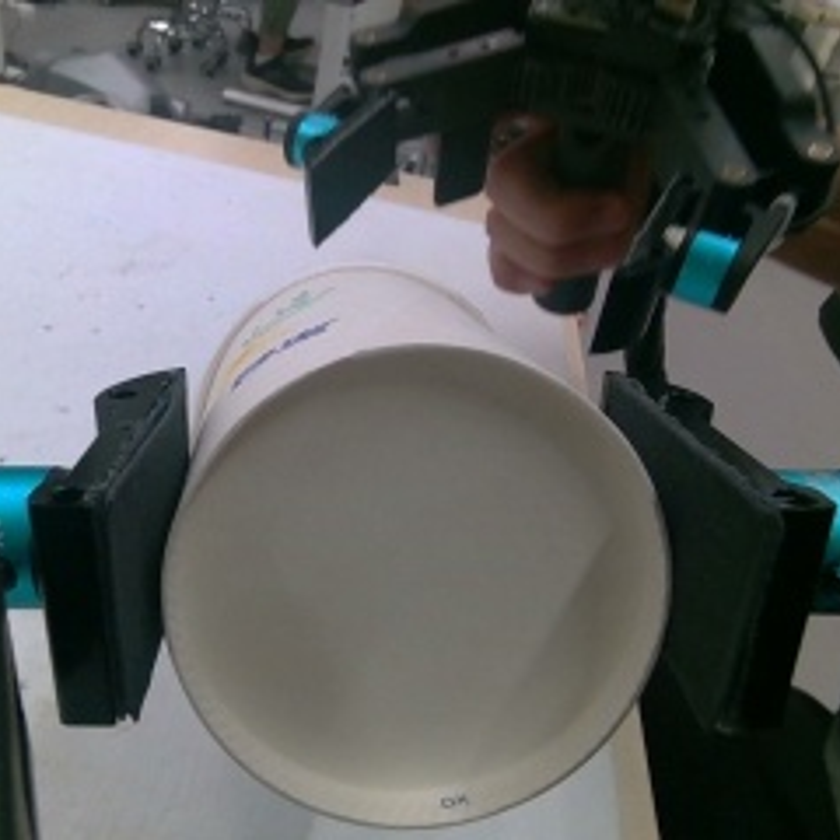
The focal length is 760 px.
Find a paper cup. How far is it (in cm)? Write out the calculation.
Location: (414, 551)
Edge pixels: (242, 760), (546, 376)
Span in the image = √((546 − 242)² + (760 − 376)²) = 490 px
Real span ≈ 5.2 cm
Depth = focal length × real span ÷ span in the image = 760 × 5.2 ÷ 490 = 8.1 cm
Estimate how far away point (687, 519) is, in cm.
8.4
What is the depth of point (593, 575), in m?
0.08
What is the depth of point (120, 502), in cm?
7.7
